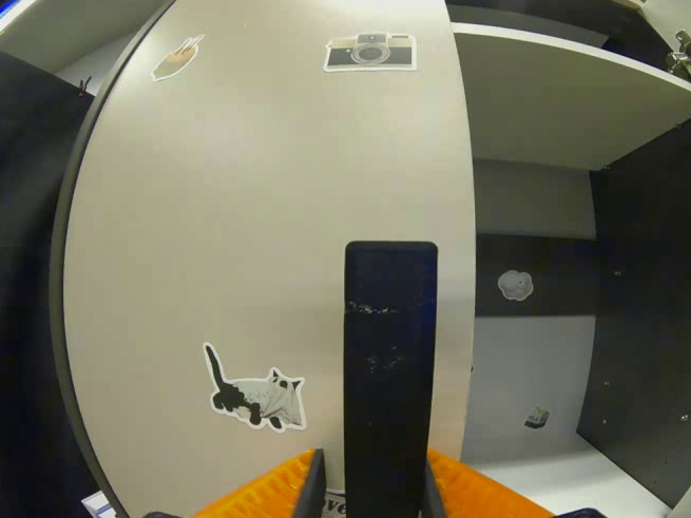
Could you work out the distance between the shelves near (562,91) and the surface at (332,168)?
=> Estimated: 0.230 meters.
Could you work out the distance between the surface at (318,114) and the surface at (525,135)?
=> Estimated: 0.274 meters.
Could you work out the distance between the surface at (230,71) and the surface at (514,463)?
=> Estimated: 0.543 meters.
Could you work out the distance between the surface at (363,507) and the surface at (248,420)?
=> Estimated: 0.074 meters.
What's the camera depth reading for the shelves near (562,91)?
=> 0.210 meters from the camera.
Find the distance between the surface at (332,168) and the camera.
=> About 0.149 meters from the camera.
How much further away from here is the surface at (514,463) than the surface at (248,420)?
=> It's 0.178 meters farther away.
